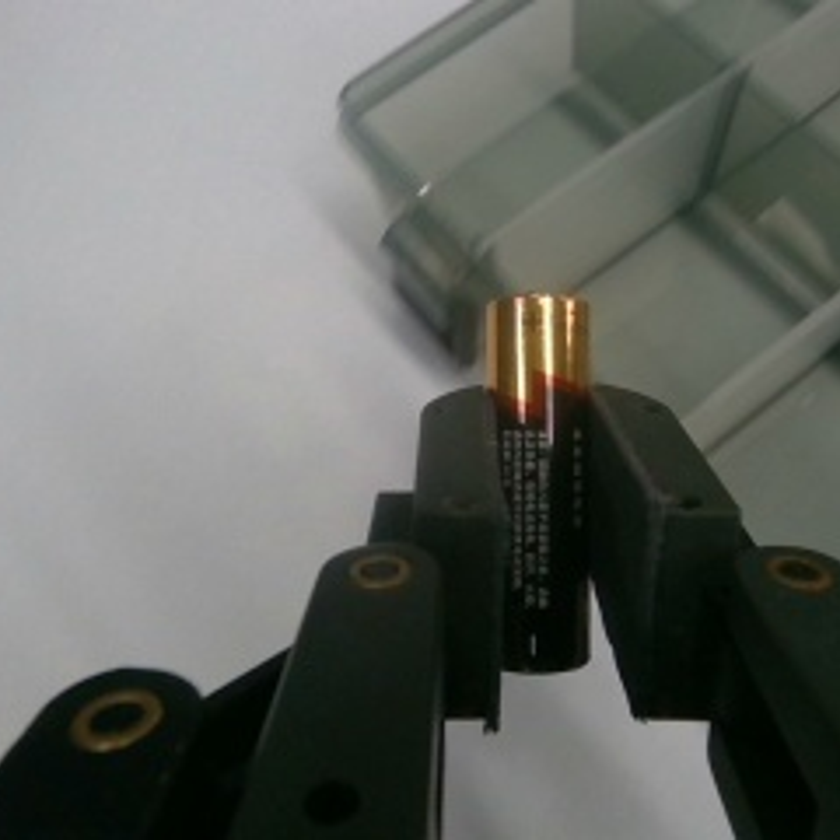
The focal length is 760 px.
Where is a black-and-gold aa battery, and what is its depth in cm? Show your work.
Position in the image: (533, 323)
Opposite edges: (539, 295), (539, 670)
Size in pixels = 670 - 295 = 375 px
Physical size ≈ 4.7 cm
Depth = focal length · physical size / size in pixels = 760 · 4.7 / 375 = 9.5 cm
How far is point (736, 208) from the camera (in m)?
0.179
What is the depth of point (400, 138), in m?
0.174
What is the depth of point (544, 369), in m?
0.097
